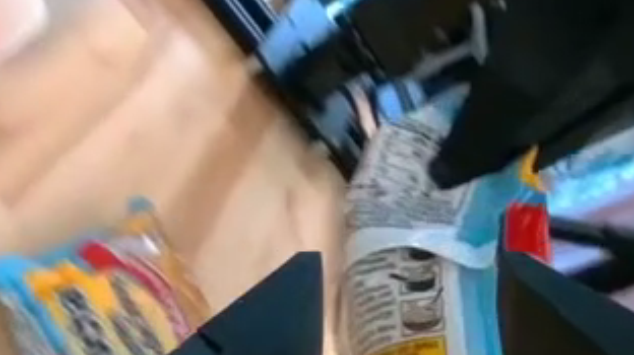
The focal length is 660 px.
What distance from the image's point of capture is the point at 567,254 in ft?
2.35

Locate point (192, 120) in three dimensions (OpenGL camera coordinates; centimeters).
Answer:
(-9.9, 4.6, -53.2)

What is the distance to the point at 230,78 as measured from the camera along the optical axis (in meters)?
0.61

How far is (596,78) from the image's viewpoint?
7.01 inches

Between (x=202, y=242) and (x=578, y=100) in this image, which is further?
(x=202, y=242)

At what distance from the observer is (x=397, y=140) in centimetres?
21.0

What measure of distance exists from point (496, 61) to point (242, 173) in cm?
37.9

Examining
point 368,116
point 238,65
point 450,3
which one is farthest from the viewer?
point 368,116

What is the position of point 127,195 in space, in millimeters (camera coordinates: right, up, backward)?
(-123, -12, -435)

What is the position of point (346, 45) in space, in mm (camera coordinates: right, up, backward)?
(29, 129, -641)

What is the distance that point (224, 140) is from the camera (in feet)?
1.82

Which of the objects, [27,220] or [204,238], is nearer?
[27,220]

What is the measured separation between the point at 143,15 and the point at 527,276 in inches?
19.75

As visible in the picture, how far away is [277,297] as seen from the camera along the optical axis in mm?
87

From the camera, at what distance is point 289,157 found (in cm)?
63.3

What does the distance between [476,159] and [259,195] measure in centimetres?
38.0

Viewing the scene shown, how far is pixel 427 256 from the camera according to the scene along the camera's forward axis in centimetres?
17.6

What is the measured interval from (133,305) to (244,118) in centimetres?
28.0

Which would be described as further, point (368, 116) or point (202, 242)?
point (368, 116)

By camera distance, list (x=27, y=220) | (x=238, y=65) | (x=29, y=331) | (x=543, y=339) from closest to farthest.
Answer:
(x=543, y=339) < (x=29, y=331) < (x=27, y=220) < (x=238, y=65)

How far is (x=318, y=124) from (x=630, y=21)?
0.50 m

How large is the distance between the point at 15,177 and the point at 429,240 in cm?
27.7

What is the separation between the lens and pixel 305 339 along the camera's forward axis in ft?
0.28
